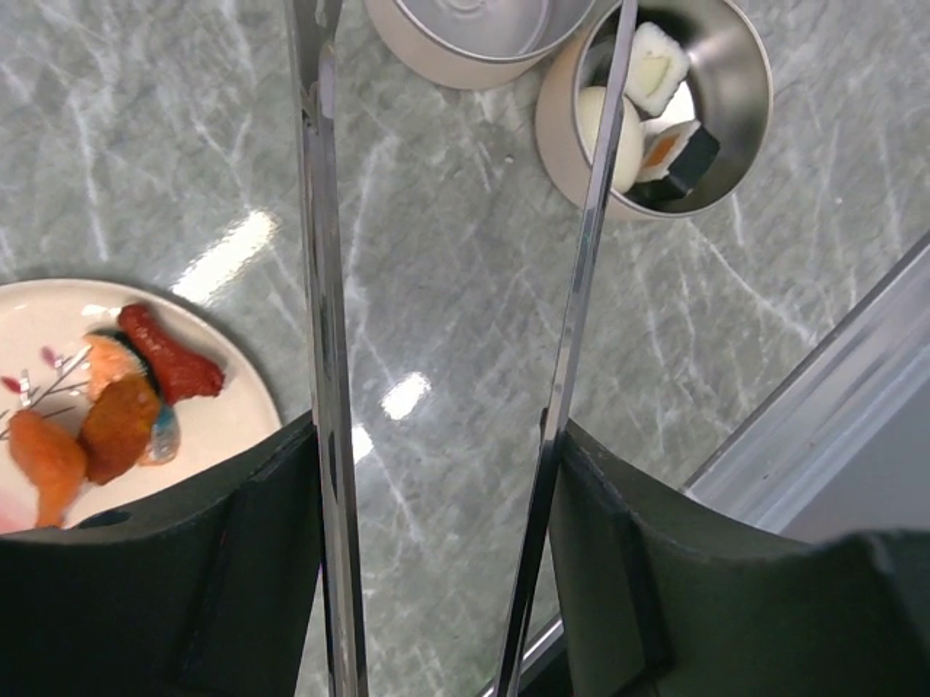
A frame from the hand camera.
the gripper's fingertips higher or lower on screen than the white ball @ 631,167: lower
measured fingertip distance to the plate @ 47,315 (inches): 10
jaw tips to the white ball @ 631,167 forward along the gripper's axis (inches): 8
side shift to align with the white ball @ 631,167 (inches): 4 to the right
